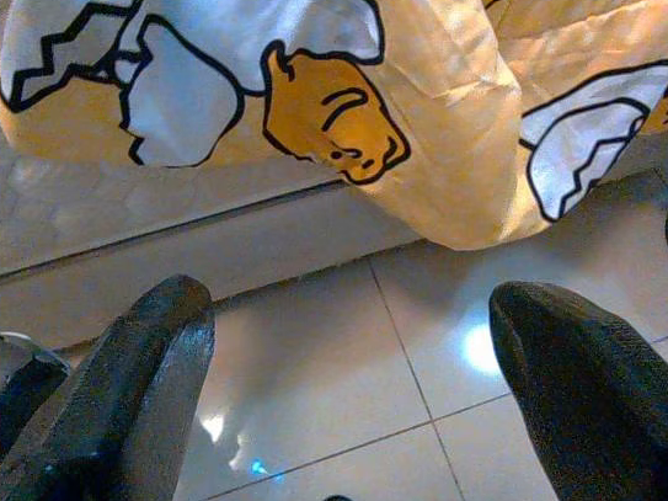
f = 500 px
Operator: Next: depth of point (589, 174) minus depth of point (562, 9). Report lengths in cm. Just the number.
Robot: 11.6
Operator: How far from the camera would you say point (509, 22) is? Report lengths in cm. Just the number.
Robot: 38.0
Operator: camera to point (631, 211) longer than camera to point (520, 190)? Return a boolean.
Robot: true
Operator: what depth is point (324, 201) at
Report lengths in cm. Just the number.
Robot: 56.1
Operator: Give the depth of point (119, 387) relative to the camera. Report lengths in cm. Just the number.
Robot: 6.4
